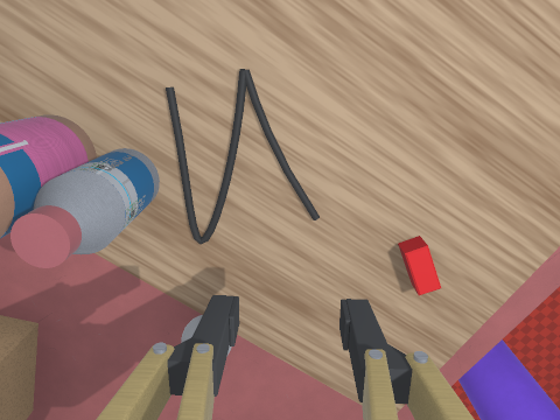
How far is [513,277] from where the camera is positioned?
1.154 feet

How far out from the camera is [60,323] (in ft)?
1.214

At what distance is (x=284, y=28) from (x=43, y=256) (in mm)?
211

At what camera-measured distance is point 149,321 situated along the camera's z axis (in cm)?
36.9

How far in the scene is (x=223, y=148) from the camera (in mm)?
319

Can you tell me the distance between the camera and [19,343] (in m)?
0.342

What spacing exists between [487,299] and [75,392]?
389 millimetres

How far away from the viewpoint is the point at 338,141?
1.038 feet

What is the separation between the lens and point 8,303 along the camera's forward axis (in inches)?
14.33

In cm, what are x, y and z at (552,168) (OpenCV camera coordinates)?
(21.0, -3.2, 32.2)

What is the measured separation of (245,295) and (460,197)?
0.637 feet

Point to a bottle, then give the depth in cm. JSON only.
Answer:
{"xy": [85, 208], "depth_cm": 22.6}

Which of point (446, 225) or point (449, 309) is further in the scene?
point (449, 309)

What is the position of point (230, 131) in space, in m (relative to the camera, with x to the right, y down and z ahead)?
(-0.038, -0.060, 0.314)

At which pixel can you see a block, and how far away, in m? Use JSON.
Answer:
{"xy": [419, 265], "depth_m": 0.324}

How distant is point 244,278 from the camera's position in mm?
354

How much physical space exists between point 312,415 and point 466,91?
0.319 m
